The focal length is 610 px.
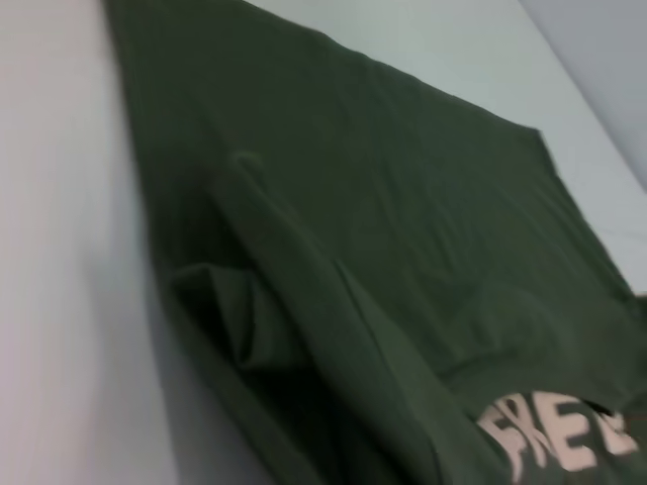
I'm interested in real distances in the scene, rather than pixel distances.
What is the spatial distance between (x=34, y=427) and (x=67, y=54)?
0.193 m

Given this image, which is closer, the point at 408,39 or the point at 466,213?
the point at 466,213

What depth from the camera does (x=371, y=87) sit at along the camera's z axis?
511 mm

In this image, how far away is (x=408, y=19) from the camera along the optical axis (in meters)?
0.673

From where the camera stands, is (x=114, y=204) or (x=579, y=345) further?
(x=579, y=345)

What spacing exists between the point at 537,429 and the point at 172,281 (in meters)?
0.244

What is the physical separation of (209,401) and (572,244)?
1.467 ft

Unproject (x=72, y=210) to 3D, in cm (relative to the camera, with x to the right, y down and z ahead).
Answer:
(-10.1, -1.5, 25.7)

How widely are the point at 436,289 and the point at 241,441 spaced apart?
0.191m

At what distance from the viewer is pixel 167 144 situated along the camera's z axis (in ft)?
1.030

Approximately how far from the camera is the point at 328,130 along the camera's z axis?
426mm

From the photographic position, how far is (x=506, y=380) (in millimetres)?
384

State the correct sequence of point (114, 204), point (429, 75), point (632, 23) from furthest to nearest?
point (632, 23)
point (429, 75)
point (114, 204)

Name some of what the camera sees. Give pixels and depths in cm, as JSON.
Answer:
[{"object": "shirt", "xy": [385, 223], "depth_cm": 40.3}, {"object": "lettering", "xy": [561, 440], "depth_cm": 38.4}]

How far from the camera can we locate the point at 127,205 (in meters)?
0.276

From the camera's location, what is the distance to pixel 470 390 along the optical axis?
356 mm

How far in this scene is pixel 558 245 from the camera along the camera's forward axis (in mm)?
562

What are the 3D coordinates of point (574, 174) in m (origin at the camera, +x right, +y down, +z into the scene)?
(0.304, -0.086, 0.731)
